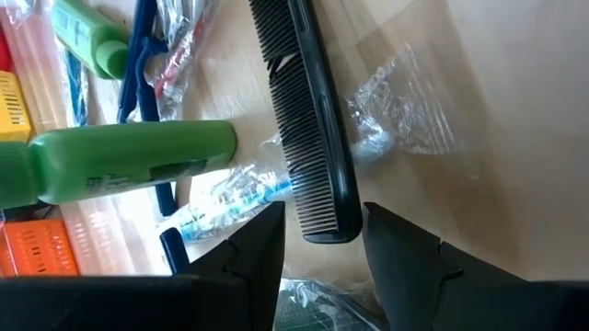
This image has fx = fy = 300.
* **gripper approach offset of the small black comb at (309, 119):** 1.2 centimeters
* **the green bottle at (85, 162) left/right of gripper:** left
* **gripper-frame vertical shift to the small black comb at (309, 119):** up: 3.5 centimeters
